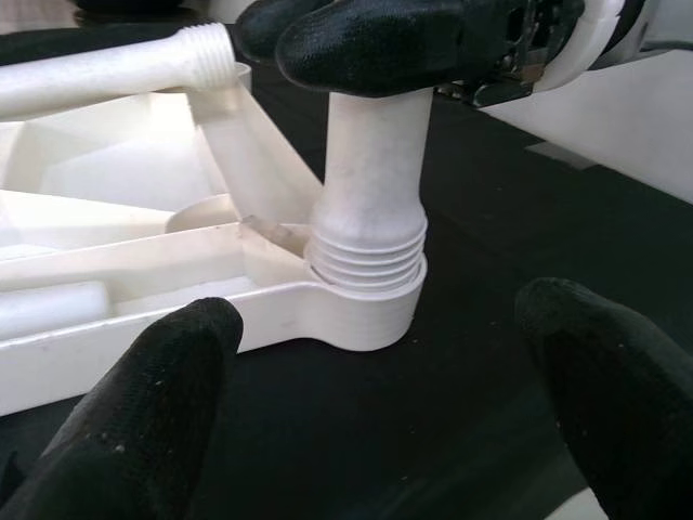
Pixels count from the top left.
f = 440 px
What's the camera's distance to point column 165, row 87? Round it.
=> 36 centimeters
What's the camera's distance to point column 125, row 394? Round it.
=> 6 centimeters
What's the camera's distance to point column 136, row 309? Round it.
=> 21 centimeters
